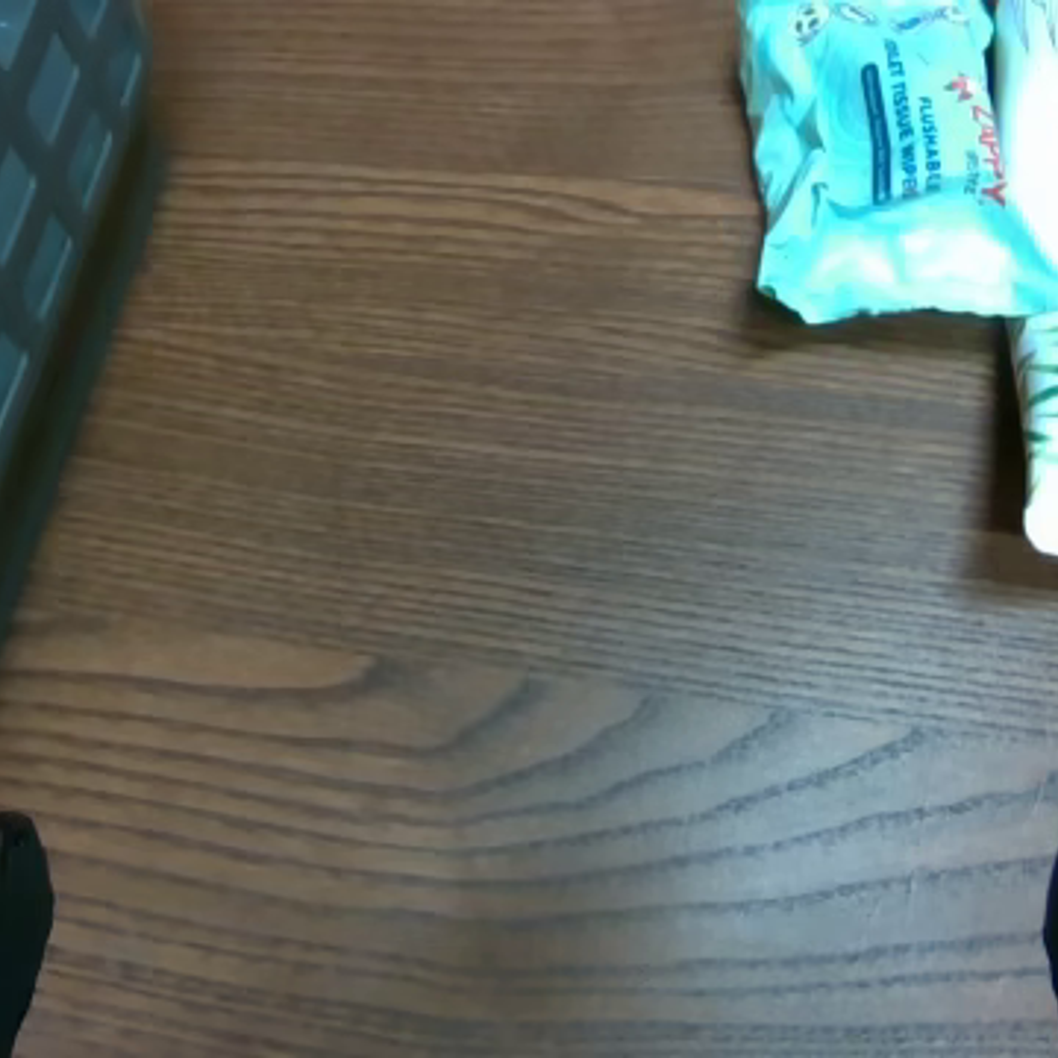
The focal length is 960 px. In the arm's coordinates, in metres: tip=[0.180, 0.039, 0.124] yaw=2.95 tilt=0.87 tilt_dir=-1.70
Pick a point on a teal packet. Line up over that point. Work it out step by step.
Teal packet: pixel (891, 233)
Where the gripper would land: (575, 913)
Offset right in the image ~ 0.085 m
Offset up in the image ~ 0.161 m
Image right, in the arm's axes = (cos(yaw), sin(yaw)) = (cos(2.95), sin(2.95)) = (-0.982, 0.190)
Image up, in the arm's axes = (-sin(yaw), cos(yaw)) = (-0.190, -0.982)
Move = offset right * image right + offset up * image up = 0.085 * (-0.982, 0.190) + 0.161 * (-0.190, -0.982) = (-0.114, -0.142) m
New position = tip + move = (0.180, 0.039) + (-0.114, -0.142) = (0.066, -0.103) m
Length of the move = sqrt((-0.114)**2 + (-0.142)**2) = 0.182 m
Already lined up (within 0.02 m)? 0.182 >= 0.02, so no
